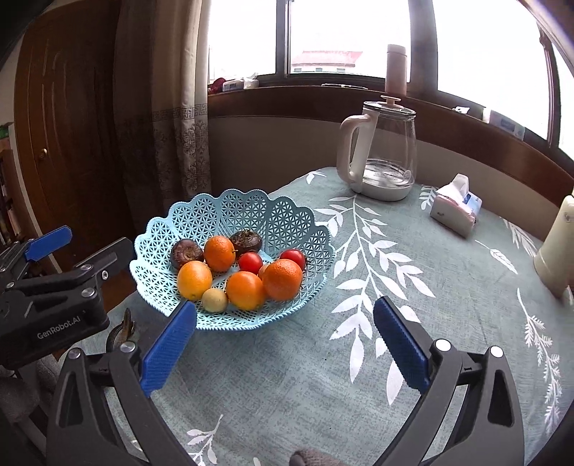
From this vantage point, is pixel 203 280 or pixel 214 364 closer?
pixel 214 364

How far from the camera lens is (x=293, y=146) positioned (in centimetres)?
71.3

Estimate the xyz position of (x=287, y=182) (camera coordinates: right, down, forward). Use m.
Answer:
(0.008, -0.200, 0.799)

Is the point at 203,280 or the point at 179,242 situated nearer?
the point at 203,280

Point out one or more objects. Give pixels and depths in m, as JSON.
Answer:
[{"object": "grey-green leaf-print cloth", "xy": [448, 286], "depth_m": 0.229}, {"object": "white handle", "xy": [345, 148], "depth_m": 0.358}, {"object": "small pale yellow-green fruit", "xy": [215, 300], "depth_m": 0.193}, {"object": "dark brown round fruit", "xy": [187, 252], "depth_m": 0.236}]

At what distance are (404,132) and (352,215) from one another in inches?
7.93

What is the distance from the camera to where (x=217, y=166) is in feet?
3.172

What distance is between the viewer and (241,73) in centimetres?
78.4

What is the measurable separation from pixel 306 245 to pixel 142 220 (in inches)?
59.38

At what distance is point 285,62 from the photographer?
66.4 cm

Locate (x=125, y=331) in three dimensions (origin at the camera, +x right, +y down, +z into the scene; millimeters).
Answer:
(-161, 95, 163)

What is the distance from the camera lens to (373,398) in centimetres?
13.9

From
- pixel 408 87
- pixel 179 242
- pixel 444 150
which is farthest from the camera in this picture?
pixel 408 87

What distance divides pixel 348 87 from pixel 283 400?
701 millimetres

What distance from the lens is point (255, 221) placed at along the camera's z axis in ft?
1.006

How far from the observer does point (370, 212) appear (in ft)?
1.188

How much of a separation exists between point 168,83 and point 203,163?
442 mm

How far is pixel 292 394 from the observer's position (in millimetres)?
146
